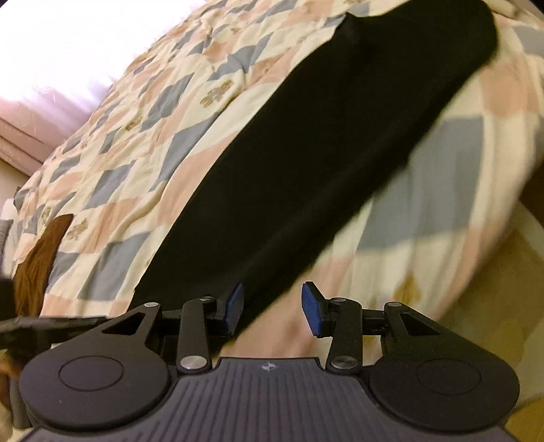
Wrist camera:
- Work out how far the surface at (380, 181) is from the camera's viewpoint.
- Roughly 25cm
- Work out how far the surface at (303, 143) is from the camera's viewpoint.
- Roughly 29cm
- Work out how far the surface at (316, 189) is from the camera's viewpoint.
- Roughly 27cm
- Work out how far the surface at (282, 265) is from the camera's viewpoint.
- Roughly 25cm
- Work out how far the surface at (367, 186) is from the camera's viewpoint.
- Roughly 25cm
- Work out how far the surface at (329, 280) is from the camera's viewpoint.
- Roughly 23cm
